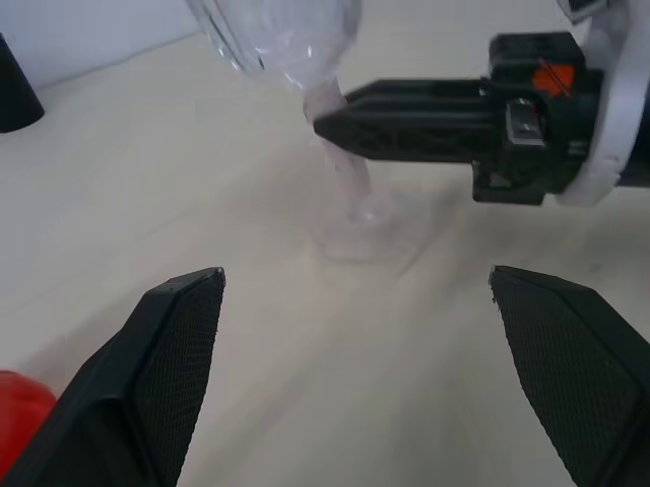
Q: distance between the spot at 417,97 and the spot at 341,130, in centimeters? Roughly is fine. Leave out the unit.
3
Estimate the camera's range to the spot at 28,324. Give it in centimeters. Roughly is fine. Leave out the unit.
23
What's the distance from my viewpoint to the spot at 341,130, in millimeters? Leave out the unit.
164
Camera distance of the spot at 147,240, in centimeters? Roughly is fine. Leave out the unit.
27
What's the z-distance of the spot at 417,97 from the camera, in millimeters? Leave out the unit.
158
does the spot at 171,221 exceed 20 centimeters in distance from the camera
Yep
